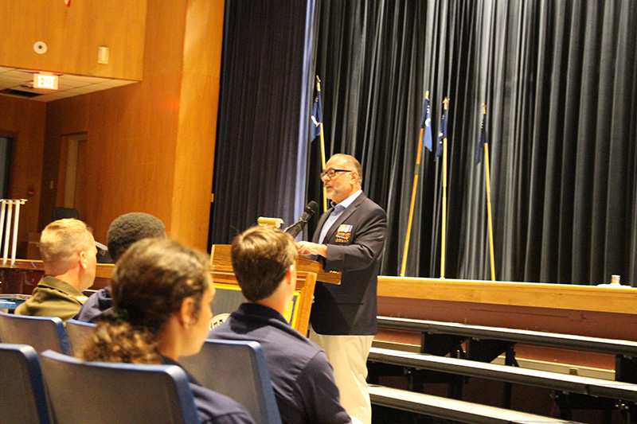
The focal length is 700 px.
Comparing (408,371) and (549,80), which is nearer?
(408,371)

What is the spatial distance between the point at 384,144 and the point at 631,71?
8.15 ft

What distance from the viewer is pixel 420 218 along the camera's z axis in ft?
22.8

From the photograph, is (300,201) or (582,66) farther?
(300,201)

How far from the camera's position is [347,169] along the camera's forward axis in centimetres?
379

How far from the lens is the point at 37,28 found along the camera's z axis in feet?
27.3

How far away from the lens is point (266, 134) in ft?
26.7

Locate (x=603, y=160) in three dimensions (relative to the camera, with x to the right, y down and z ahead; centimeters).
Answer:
(233, -42, 574)

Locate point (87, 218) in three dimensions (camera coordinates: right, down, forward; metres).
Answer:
(-3.09, 0.09, 9.40)

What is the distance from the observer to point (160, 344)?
1118 millimetres

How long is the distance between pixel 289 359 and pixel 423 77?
5787 mm

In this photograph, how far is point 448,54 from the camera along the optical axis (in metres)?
6.98

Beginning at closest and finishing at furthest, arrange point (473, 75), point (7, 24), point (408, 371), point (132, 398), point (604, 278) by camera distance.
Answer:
point (132, 398)
point (408, 371)
point (604, 278)
point (473, 75)
point (7, 24)

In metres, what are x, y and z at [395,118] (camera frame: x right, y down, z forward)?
(0.79, -0.97, 7.23)

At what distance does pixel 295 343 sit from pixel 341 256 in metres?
1.70

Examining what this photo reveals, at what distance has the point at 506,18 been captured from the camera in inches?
261

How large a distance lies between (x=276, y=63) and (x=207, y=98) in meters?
1.01

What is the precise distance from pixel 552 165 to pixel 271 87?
349cm

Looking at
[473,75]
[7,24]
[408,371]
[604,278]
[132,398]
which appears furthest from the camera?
[7,24]

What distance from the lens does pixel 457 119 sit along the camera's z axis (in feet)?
22.2

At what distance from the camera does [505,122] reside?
21.4ft

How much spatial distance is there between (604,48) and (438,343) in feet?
9.68

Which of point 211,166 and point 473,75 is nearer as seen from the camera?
point 473,75
